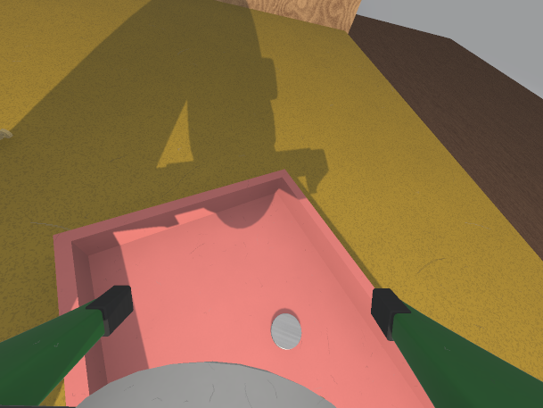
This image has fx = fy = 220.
Tell me the distance from the viewpoint to the coin near <285, 331>. Answer: 5.2 inches.
Tell me the distance from the viewpoint to the tray near <234, 295>. Answer: 5.5 inches.
Tell me the distance from the viewpoint to point <215, 344>. Answer: 4.9 inches.
